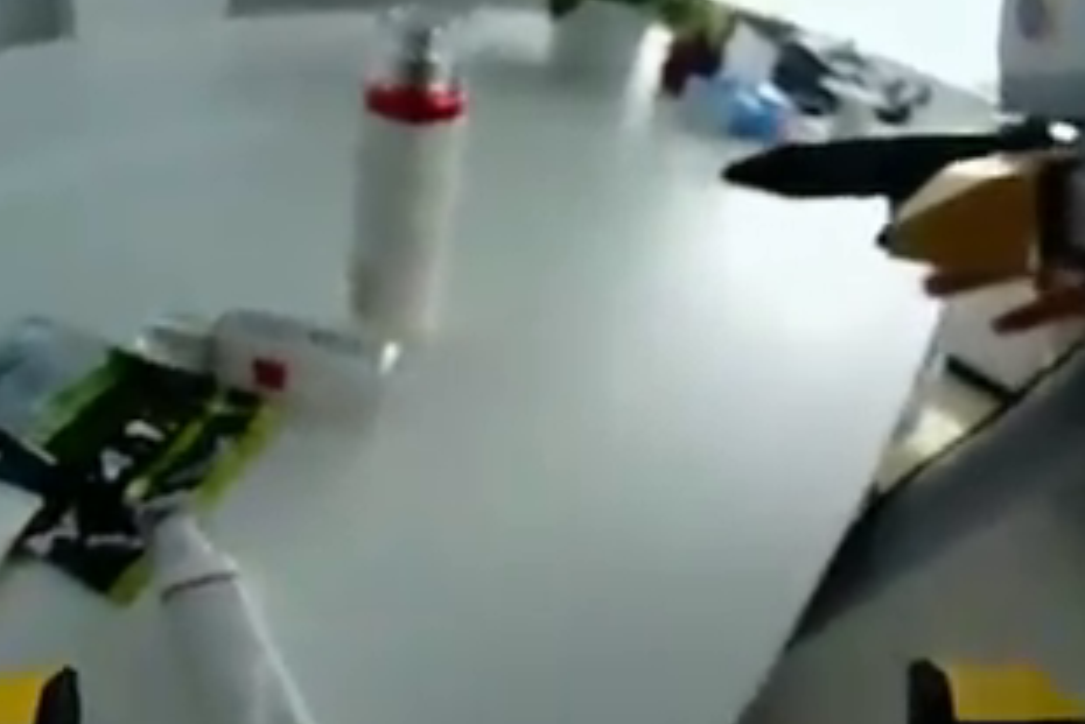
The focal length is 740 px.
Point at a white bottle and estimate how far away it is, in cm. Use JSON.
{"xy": [411, 134], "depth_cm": 31.1}
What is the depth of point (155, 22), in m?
2.502
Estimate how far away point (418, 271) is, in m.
0.351
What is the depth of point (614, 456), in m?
0.329
